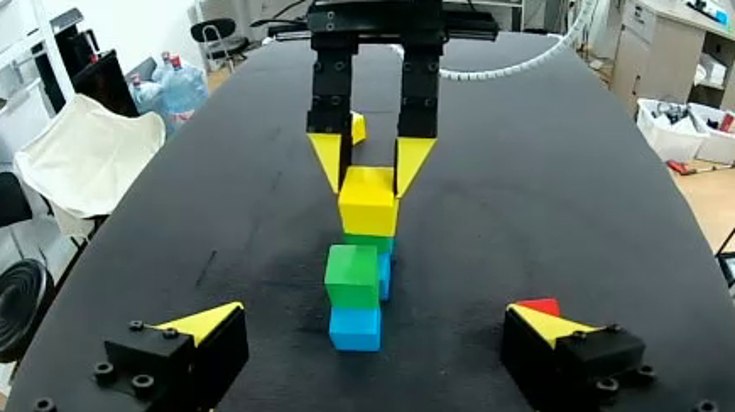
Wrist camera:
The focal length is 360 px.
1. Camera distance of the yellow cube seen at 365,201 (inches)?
7.8 in, roughly.
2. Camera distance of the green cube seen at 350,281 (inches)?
8.1 in, roughly.
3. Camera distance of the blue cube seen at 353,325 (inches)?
8.3 in, roughly.
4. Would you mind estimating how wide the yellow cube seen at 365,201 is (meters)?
Somewhere near 0.033 m.
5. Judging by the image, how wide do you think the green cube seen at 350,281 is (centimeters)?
I'd put it at 3.2 cm.
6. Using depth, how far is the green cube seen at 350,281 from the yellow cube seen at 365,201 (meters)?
About 0.050 m, straight-line.
